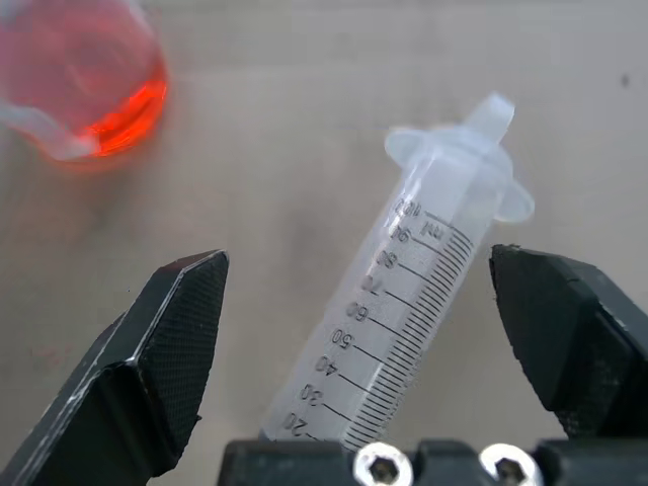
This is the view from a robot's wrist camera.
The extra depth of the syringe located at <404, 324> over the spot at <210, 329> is 0.032 m.
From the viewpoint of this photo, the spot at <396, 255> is 0.124 m away.
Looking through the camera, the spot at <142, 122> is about 0.155 m away.
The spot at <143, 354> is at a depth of 0.060 m.
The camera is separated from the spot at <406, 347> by 0.120 m.
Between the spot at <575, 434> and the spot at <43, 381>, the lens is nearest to the spot at <575, 434>.
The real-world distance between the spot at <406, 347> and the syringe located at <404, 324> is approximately 0.007 m.
